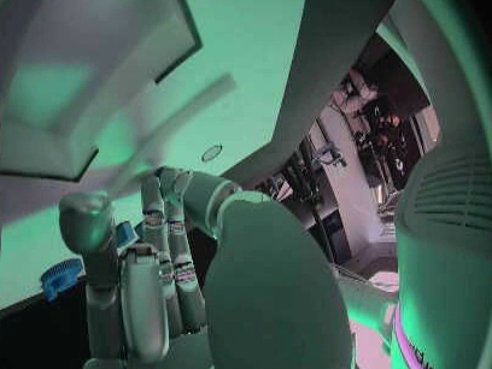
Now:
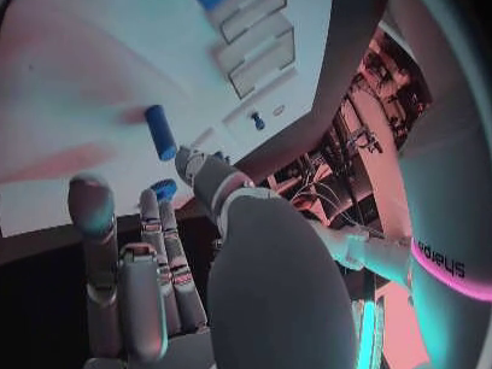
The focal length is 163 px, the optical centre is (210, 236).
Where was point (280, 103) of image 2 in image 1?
[211, 141]
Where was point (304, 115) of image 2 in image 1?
[261, 146]
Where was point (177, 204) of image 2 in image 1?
hidden
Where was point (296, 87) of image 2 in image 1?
[240, 111]
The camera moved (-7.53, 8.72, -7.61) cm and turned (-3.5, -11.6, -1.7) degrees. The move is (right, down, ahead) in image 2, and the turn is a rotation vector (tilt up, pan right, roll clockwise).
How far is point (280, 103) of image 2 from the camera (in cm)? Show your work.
Same point in image 1: (211, 141)
Lens distortion: too large to triangulate
Estimated depth: about 20.0 cm
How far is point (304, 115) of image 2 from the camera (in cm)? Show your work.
Same point in image 1: (261, 146)
Lens distortion: too large to triangulate
Estimated depth: about 27.9 cm
